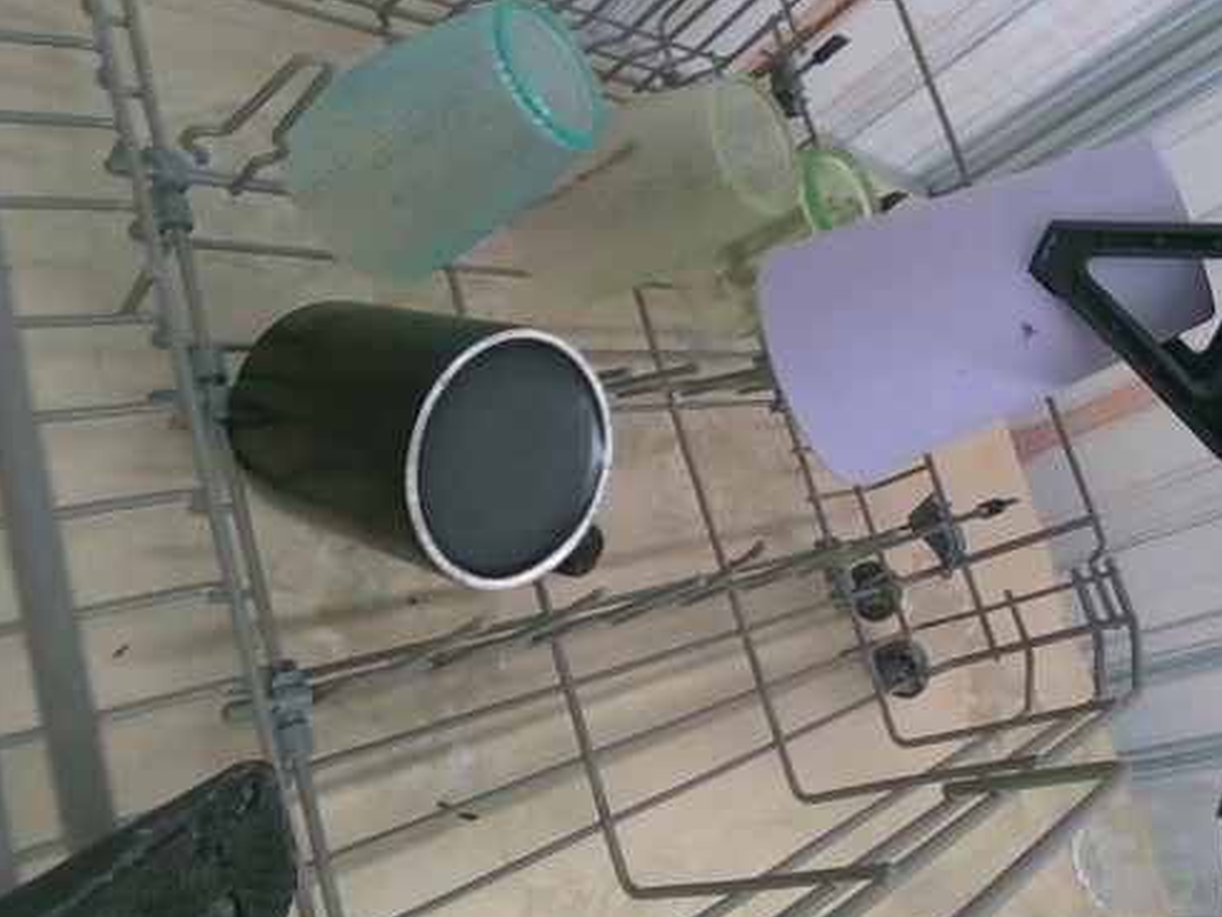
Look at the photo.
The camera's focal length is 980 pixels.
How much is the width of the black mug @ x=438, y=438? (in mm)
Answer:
72 mm
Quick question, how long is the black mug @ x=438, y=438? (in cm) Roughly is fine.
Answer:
12 cm
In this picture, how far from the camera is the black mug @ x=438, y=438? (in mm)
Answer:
268 mm
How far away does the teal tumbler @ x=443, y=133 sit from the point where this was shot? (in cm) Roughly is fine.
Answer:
32 cm
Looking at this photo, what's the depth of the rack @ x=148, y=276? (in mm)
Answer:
318 mm
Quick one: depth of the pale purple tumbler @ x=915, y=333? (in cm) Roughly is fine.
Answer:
30 cm
